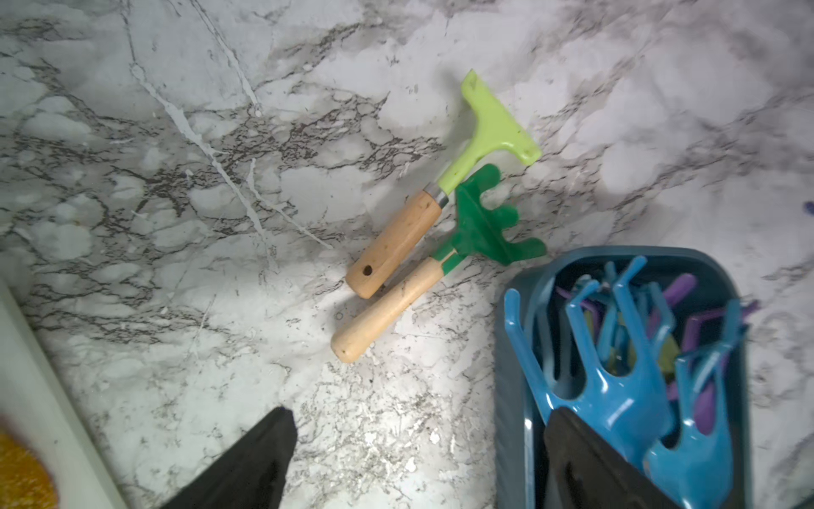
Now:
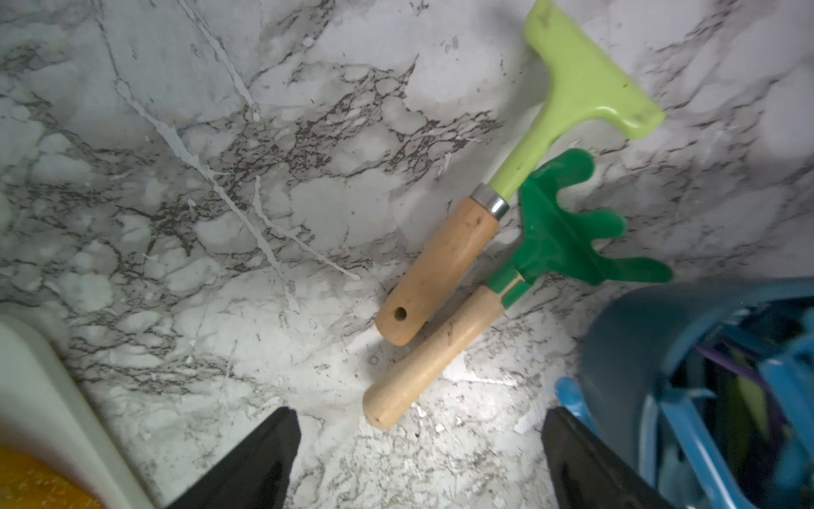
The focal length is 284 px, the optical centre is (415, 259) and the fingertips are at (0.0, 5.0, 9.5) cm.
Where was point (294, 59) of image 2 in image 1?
[294, 77]
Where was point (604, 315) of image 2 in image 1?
[510, 285]
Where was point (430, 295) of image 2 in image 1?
[391, 257]
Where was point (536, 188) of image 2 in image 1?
[466, 193]
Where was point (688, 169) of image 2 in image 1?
[561, 194]
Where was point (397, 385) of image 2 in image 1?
[361, 325]
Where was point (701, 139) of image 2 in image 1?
[568, 176]
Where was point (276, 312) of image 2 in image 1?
[256, 271]
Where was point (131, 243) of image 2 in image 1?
[121, 200]
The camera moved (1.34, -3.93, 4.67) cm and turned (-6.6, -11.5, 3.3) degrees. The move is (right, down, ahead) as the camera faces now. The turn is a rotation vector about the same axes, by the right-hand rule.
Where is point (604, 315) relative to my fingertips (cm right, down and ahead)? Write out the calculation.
In image 1: (510, 285)
Lens distortion: small
Corrected for the turn = (510, 285) rotated by (6.6, 11.5, -3.3) degrees = (579, 245)
Parallax in y = 245 - 315 = -70 px
Pixels from centre = 245 - 259 = -14 px
Depth = (focal length * move down - pixels from centre * move ahead) / parallax = (284 * (-3.93) - (-14) * 4.67) / (-70) = (-1116.12 - (-65.38)) / (-70) = -1050.74 / (-70) = 15.0 cm
Right of the camera: about 10.0 cm
Down from the camera: about 2.8 cm
From the fingertips = (right, down, depth) - fingertips = (10.0, 2.8, 15.0) - (0.0, 5.0, 9.5) = (10.0, -2.2, 5.5) cm
Between the fingers? no
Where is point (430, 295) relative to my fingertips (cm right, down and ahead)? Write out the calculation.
In image 1: (391, 257)
Lens distortion: small
Corrected for the turn = (391, 257) rotated by (6.6, 11.5, -3.3) degrees = (447, 224)
Parallax in y = 224 - 295 = -71 px
Pixels from centre = 224 - 259 = -35 px
Depth = (focal length * move down - pixels from centre * move ahead) / parallax = (284 * (-3.93) - (-35) * 4.67) / (-71) = (-1116.12 - (-163.45)) / (-71) = -952.67 / (-71) = 13.4 cm
Right of the camera = (x - centre x) * depth / focal length = (430 - 415) * 13.4 / 284 = 0.7 cm
Down from the camera = (y - centre y) * depth / focal length = (295 - 259) * 13.4 / 284 = 1.7 cm
From the fingertips = (right, down, depth) - fingertips = (0.7, 1.7, 13.4) - (0.0, 5.0, 9.5) = (0.7, -3.3, 3.9) cm
Between the fingers? no
